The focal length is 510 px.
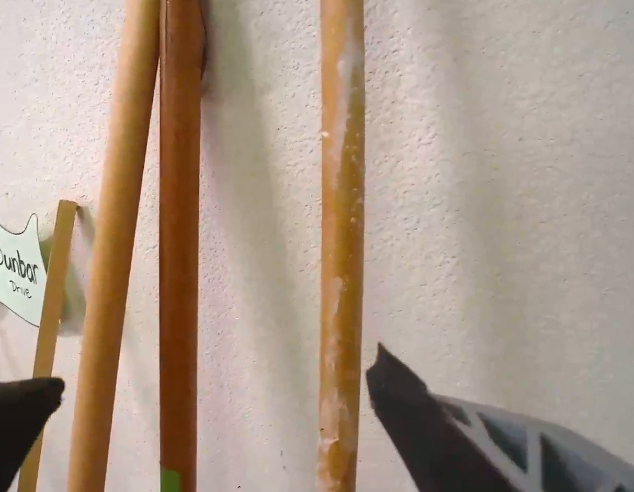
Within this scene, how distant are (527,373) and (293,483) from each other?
0.259m

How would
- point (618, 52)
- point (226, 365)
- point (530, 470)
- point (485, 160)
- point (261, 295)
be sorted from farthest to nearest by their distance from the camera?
point (226, 365) > point (261, 295) > point (485, 160) > point (618, 52) > point (530, 470)

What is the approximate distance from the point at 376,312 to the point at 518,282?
0.345 feet

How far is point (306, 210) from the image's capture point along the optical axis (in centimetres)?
40.9

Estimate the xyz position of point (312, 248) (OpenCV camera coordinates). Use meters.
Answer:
(-0.001, 0.001, 0.416)

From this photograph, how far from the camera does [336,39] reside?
28.6cm

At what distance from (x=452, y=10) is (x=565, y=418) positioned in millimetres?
288

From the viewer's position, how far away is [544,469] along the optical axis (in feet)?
0.261

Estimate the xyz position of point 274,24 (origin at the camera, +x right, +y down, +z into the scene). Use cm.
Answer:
(-2.8, -16.7, 37.8)

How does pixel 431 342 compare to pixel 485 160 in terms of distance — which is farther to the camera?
pixel 431 342

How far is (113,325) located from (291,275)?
15.4cm

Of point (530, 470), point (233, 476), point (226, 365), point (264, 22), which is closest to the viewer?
point (530, 470)

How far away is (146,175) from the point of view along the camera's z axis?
18.40 inches

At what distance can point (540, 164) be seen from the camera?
33.3 centimetres

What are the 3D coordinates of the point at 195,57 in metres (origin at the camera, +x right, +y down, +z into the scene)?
(-0.087, -0.142, 0.369)

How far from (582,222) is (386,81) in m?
0.155

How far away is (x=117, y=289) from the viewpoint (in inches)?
14.01

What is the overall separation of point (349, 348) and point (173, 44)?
25.0cm

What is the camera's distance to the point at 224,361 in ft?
1.617

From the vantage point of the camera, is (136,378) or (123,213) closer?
(123,213)

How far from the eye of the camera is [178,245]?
0.376 meters

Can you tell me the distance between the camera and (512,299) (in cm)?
36.3

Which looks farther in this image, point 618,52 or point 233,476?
point 233,476
